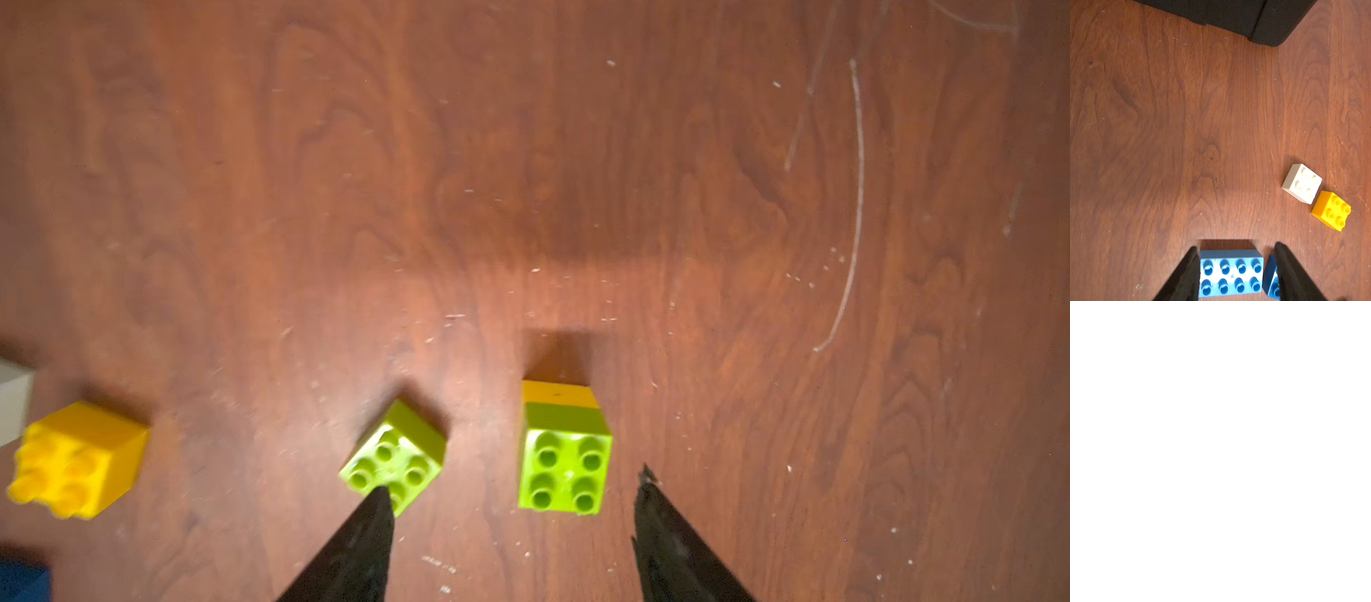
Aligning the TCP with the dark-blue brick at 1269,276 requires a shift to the right.
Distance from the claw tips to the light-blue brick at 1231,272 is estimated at 8.5 cm.
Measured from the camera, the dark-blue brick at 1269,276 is 17.5 cm away.
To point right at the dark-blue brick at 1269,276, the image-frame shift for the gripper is down.
